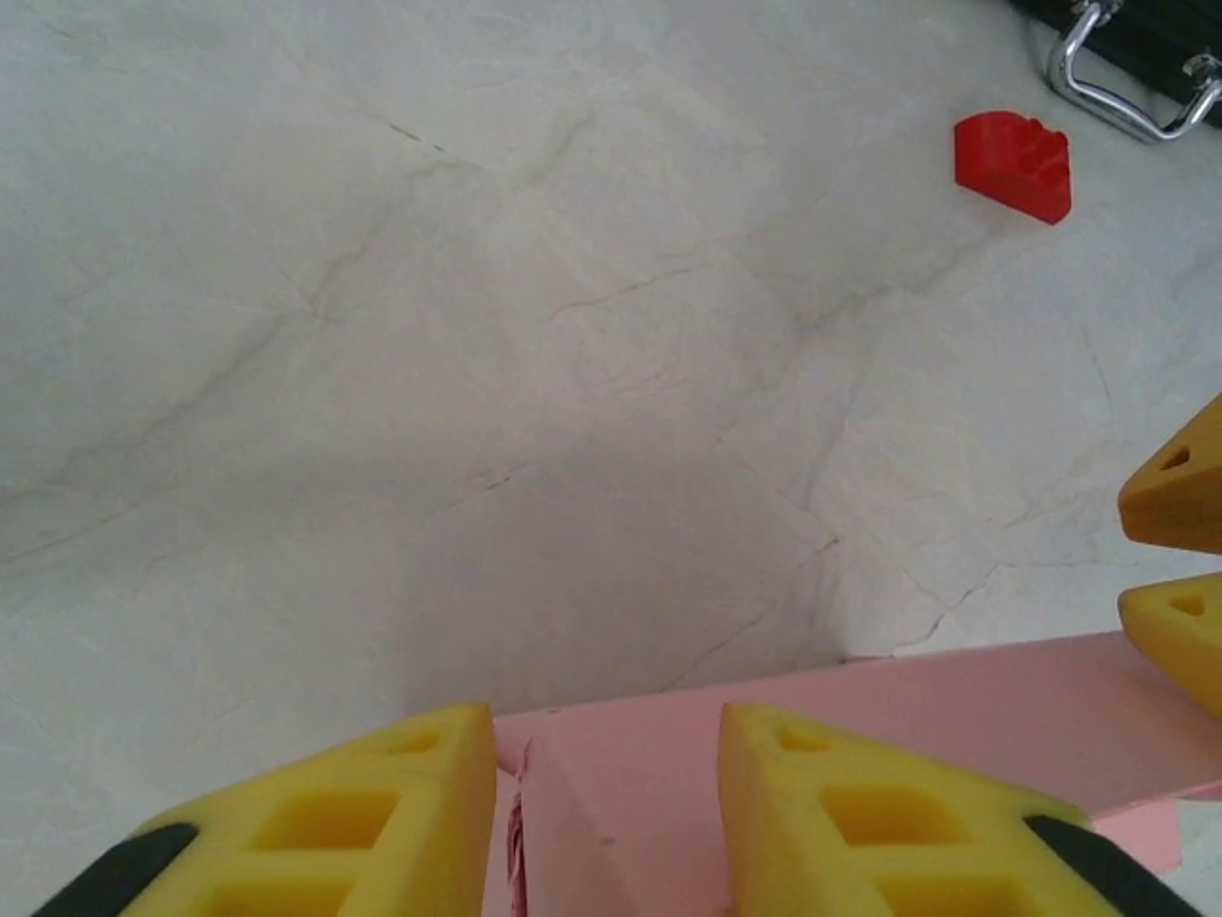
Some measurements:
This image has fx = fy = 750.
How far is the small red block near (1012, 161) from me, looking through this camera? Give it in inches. 13.0in.
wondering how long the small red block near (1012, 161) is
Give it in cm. 5.7cm.
